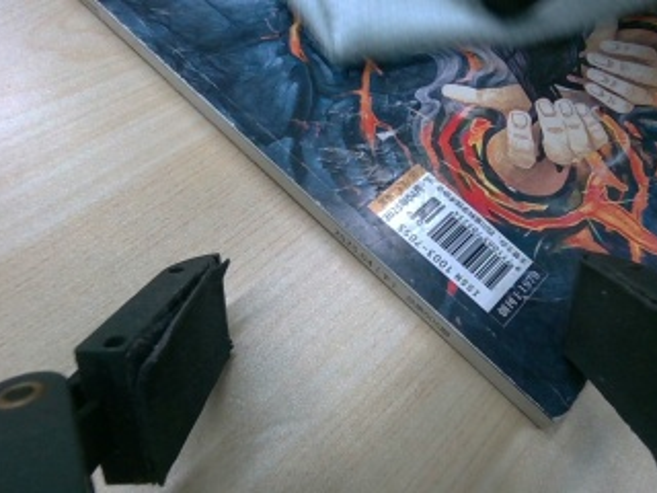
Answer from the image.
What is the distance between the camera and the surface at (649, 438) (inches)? ~2.6 in
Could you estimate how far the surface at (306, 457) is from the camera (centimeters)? ~9.4 cm
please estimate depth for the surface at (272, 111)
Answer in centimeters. ~13.0 cm
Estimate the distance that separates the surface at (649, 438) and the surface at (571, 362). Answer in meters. ~0.026 m
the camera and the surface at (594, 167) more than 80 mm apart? yes
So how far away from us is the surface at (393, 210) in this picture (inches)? ~4.4 in
